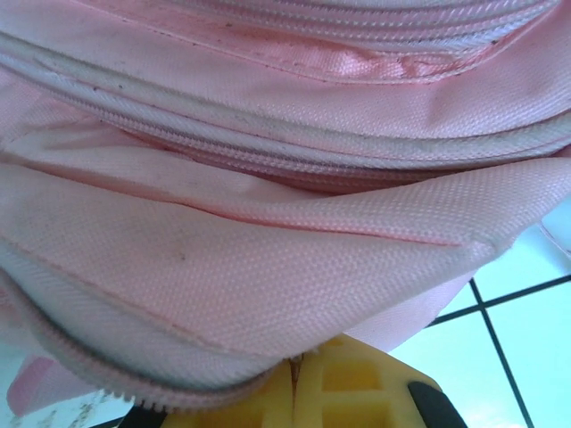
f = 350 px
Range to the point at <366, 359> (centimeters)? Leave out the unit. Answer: 7
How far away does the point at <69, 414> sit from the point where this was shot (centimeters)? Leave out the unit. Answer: 20
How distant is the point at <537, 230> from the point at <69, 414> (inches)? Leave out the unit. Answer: 12
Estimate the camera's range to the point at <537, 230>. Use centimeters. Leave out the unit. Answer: 23
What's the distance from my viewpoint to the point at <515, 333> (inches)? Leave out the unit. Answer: 8
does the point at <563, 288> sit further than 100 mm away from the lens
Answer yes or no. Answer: Yes.
